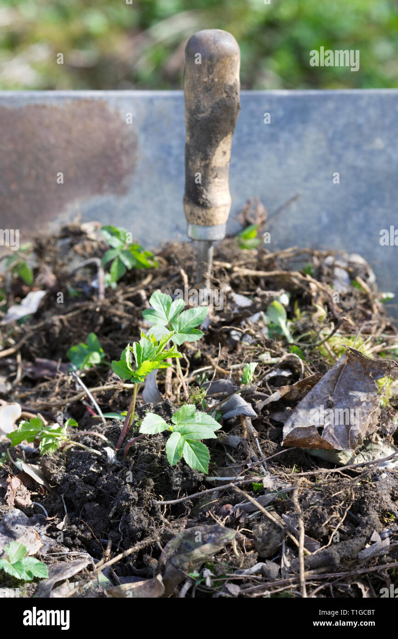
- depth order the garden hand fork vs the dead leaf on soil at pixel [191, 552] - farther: The garden hand fork
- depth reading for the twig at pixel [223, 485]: 17in
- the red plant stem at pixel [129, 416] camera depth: 17in
